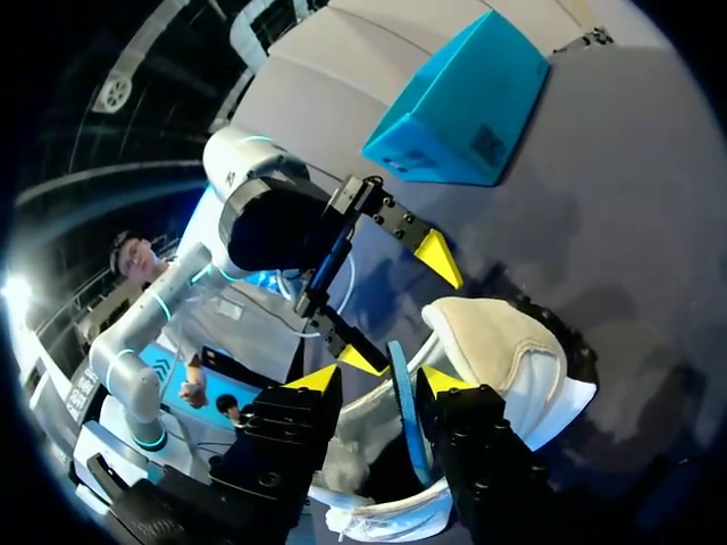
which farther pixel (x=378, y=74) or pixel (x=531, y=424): Pixel (x=378, y=74)
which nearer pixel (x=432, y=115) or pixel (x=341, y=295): Pixel (x=432, y=115)
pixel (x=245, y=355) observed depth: 0.804 metres
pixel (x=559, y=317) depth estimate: 0.144 metres
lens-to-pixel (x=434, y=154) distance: 0.292 metres
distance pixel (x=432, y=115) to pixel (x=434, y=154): 0.079 metres
